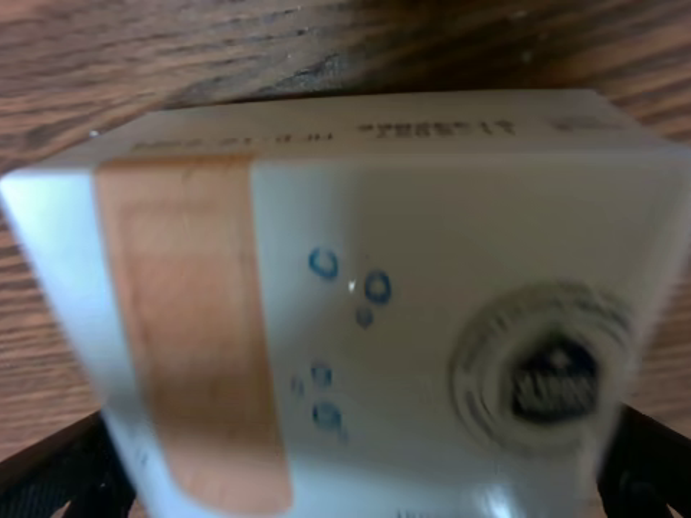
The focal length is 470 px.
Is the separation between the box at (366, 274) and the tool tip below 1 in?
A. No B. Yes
A
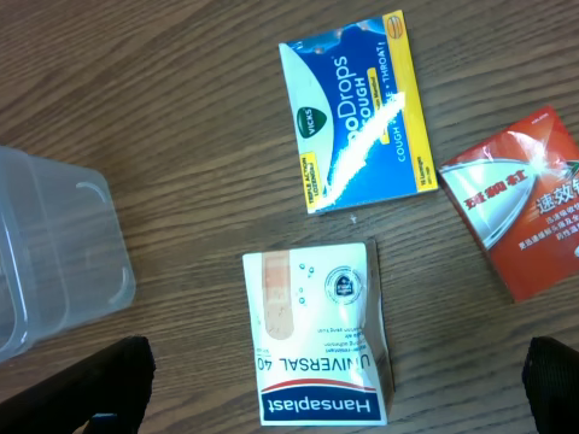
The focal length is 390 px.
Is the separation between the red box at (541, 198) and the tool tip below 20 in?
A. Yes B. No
A
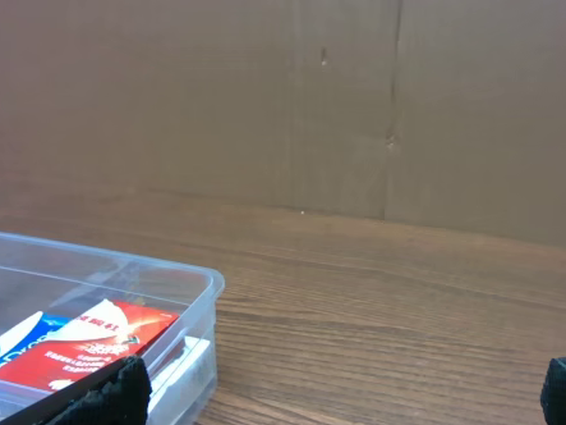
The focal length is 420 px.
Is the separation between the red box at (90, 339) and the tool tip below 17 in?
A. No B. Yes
B
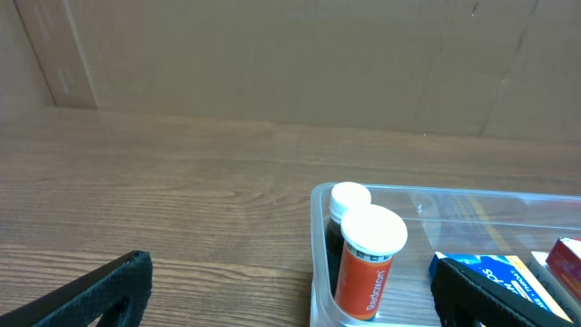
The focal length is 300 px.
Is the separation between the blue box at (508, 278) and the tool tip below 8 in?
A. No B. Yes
A
